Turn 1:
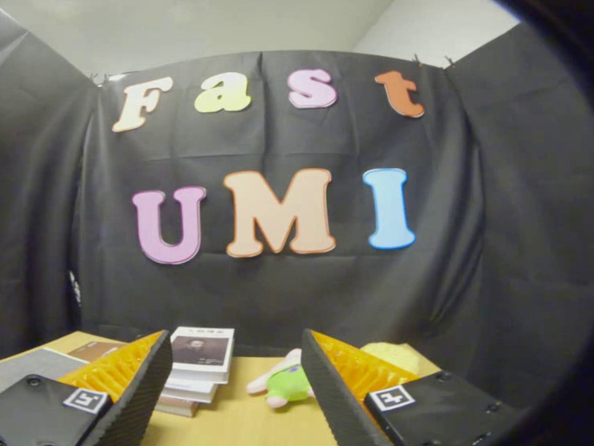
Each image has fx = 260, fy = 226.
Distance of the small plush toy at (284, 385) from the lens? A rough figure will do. 43 cm
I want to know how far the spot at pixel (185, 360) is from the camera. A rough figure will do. 45 cm
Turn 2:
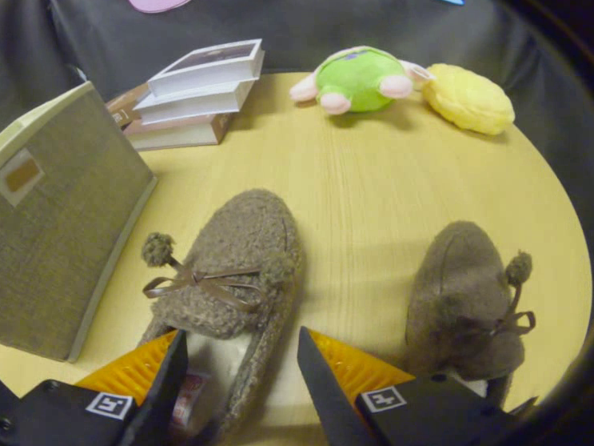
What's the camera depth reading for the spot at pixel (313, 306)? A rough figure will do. 20 cm
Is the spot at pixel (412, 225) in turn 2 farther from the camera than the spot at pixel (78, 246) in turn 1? nope
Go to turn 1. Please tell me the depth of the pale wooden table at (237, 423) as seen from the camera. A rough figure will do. 36 cm
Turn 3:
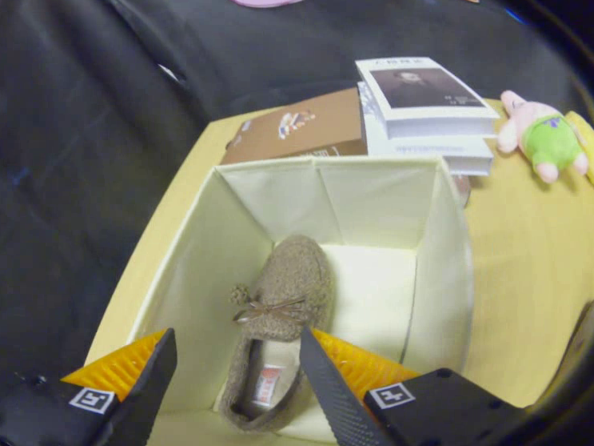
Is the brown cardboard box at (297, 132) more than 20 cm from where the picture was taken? yep
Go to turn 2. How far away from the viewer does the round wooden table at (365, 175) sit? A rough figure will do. 28 cm
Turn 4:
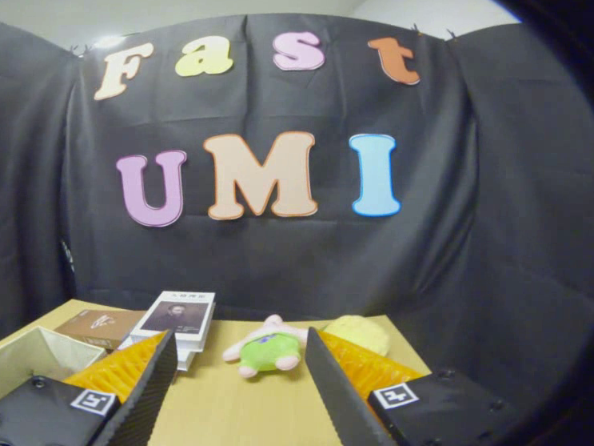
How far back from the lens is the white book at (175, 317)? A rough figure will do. 55 cm
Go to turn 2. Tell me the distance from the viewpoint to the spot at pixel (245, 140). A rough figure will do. 35 cm
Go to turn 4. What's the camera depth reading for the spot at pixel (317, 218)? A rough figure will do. 90 cm
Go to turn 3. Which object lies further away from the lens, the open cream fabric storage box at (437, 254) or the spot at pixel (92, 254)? the spot at pixel (92, 254)
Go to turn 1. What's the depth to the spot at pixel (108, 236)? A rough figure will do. 89 cm
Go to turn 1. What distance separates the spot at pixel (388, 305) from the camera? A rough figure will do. 85 cm
